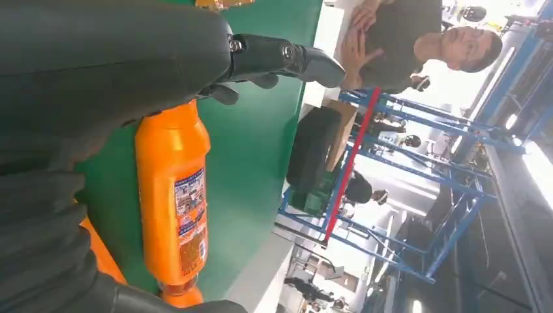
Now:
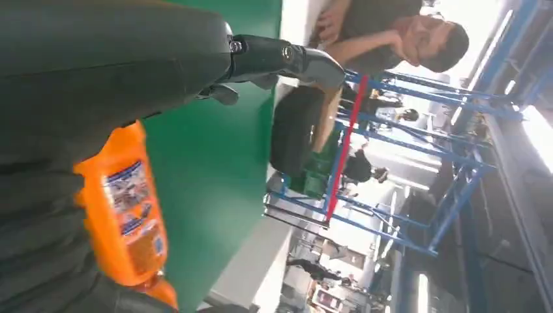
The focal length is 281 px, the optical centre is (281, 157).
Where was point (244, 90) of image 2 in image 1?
[276, 109]
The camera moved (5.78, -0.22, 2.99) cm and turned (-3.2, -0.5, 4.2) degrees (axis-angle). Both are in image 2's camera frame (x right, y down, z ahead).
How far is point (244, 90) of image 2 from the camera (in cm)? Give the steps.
In image 1: (276, 109)
Lens distortion: small
With the camera's turn undone = (276, 109) rotated by (3.2, 0.5, -4.2) degrees = (274, 93)
Disparity in x = 274 - 244 = 30 px
Pixels from centre = 274 - 281 = -7 px
Depth = (focal length * move right - pixels from centre * move ahead) / disparity = (281 * 5.78 - (-7) * 2.99) / 30 = (1624.18 - (-20.93)) / 30 = 1645.11 / 30 = 54.8 cm
